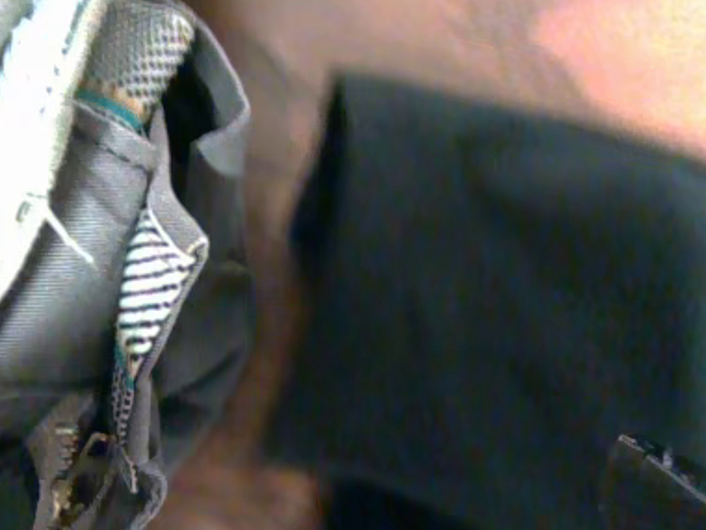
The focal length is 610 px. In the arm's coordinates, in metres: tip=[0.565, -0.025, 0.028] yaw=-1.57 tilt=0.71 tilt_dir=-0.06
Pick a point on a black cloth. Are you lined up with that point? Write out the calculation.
Black cloth: pixel (578, 291)
Where the gripper would land if it went straight down: (308, 453)
Error right in the image ≈ 0.061 m
Error up in the image ≈ 0.035 m
Image right, in the arm's axes = (cos(yaw), sin(yaw)) = (cos(-1.57), sin(-1.57)) = (0.001, -1.000)
Image up, in the arm's axes = (-sin(yaw), cos(yaw)) = (1.000, 0.001)
Move = error right · image right + error up · image up = 0.061 · (0.001, -1.000) + 0.035 · (1.000, 0.001) = (0.035, -0.061) m
Target = tip + move = (0.565, -0.025) + (0.035, -0.061) = (0.600, -0.086) m
Length of the move = √(0.035² + (-0.061)²) = 0.070 m
Lined up (within 0.02 m)? 0.070 ≥ 0.02, so no
